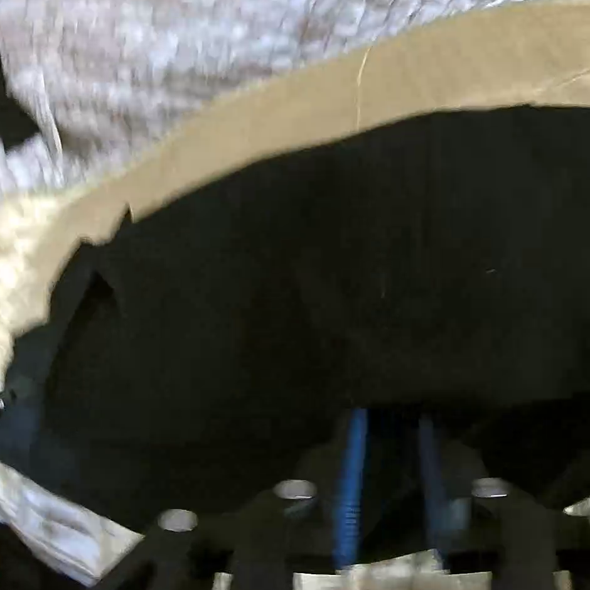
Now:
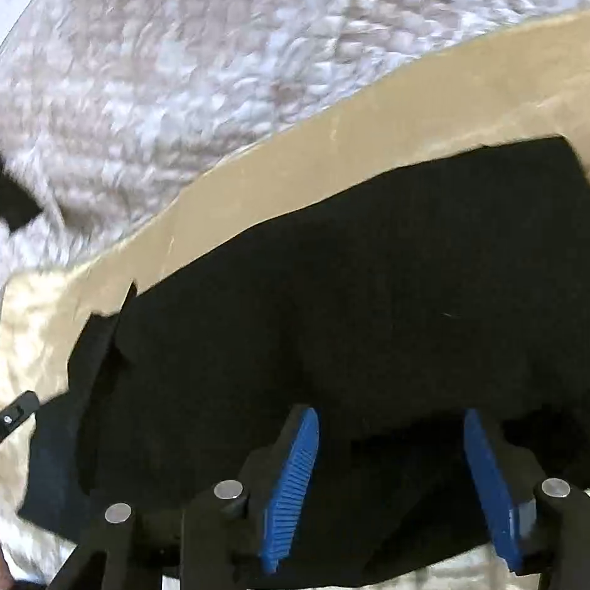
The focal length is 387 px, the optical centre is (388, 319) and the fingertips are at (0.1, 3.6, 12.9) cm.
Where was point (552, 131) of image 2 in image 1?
out of view
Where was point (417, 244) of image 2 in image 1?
[452, 194]
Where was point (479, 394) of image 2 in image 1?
[509, 370]
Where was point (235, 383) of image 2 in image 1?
[229, 325]
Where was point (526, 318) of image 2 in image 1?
[570, 291]
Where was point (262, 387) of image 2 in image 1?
[262, 336]
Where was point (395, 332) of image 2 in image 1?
[419, 289]
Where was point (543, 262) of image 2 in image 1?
out of view
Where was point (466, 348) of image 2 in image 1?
[501, 315]
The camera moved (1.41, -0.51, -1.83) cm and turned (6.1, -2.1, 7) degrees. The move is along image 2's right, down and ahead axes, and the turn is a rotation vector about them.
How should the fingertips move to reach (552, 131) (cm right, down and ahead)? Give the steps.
In image 1: out of view, so can't triangulate
Estimated depth ≈ 21.9 cm
Right of the camera ≈ 10.9 cm
Down from the camera ≈ -12.5 cm
Offset = (right, down, depth) - fingertips = (10.9, -12.5, 21.9) - (0.1, 3.6, 12.9) = (10.8, -16.1, 9.0) cm
Would the fingertips close on that exact spot? no
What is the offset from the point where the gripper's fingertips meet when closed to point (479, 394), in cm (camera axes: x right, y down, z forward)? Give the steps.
In image 1: (509, 370)
Lens distortion: small
Corrected for the turn = (509, 370) rotated by (-6.1, 2.1, -7) degrees = (535, 397)
Parallax in x = 535 - 479 = 56 px
Pixels from centre = 535 - 388 = 147 px
Depth = (focal length · move right - pixels from centre · move ahead) / parallax = (387 · 1.41 - 147 · (-1.83)) / 56 = (545.67 - (-269.01)) / 56 = 814.68 / 56 = 14.5 cm
Right of the camera ≈ 3.6 cm
Down from the camera ≈ 2.9 cm
Offset = (right, down, depth) - fingertips = (3.6, 2.9, 14.5) - (0.1, 3.6, 12.9) = (3.5, -0.7, 1.6) cm
Would the fingertips close on that exact spot? no
